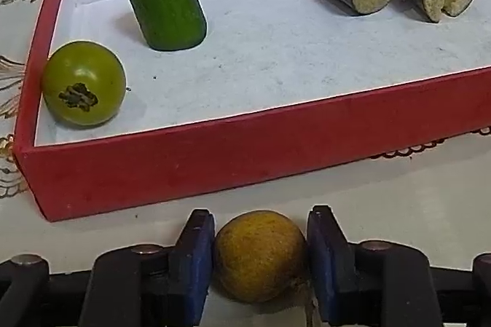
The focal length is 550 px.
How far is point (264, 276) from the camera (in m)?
0.14
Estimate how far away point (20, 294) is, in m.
0.08
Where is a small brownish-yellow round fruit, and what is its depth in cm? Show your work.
Position in the image: (258, 256)
Edge pixels: (259, 210), (259, 304)
Size in pixels = 304 - 210 = 94 px
Physical size ~ 2.5 cm
Distance from the camera = focal length * physical size / size in pixels = 550 * 2.5 / 94 = 14.6 cm
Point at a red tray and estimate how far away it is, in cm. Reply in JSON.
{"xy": [289, 143], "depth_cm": 18.1}
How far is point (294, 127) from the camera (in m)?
0.18
